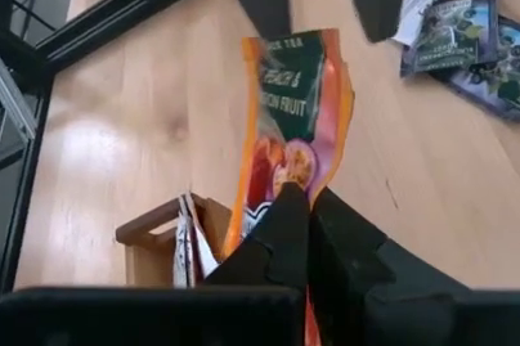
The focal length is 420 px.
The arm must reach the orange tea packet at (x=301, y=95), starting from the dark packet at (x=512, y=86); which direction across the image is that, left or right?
left

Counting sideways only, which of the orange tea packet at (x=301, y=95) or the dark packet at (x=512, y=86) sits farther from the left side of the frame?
the dark packet

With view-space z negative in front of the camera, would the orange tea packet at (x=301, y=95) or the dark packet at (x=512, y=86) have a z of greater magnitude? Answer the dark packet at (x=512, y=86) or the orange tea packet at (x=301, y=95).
the dark packet

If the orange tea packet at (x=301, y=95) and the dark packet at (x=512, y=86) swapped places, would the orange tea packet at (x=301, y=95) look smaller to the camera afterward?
yes

